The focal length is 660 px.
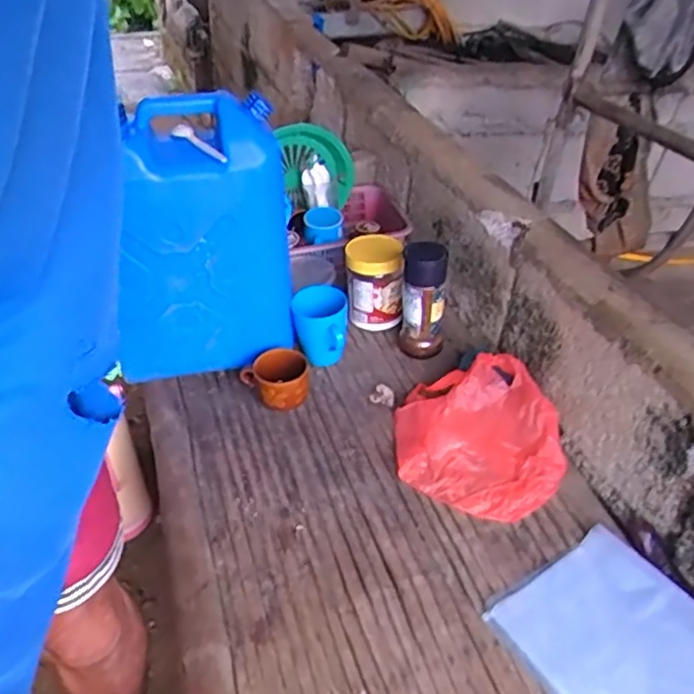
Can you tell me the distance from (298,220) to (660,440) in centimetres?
78.5

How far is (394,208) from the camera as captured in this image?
133.3 cm

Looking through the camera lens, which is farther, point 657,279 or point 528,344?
point 657,279

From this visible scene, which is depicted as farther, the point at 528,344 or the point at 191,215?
the point at 528,344

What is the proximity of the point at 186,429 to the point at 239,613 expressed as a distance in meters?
0.32

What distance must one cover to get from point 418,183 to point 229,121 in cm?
49.8

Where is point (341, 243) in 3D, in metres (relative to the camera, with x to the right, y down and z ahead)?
(-0.010, -0.191, 1.225)

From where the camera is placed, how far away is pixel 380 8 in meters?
2.60

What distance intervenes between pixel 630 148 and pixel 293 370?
2.518 ft

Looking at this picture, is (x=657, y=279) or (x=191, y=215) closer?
(x=191, y=215)

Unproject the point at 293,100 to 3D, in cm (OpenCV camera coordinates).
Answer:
(-16.1, -75.0, 200.9)

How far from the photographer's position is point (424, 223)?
4.057ft

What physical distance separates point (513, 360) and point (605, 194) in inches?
20.39

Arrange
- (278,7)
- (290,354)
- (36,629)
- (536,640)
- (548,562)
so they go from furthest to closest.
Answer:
(278,7) → (290,354) → (548,562) → (536,640) → (36,629)

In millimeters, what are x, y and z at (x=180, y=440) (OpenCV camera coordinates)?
(-242, 136, 957)

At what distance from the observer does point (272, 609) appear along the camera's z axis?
75.2 cm

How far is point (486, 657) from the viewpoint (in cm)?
71.1

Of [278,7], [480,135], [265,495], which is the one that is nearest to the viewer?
[265,495]

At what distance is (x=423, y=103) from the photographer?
1525 mm

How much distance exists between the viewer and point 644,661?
2.281ft

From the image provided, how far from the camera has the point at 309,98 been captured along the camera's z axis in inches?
75.08

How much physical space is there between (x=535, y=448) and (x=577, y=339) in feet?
0.52

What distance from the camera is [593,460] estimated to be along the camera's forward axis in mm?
900
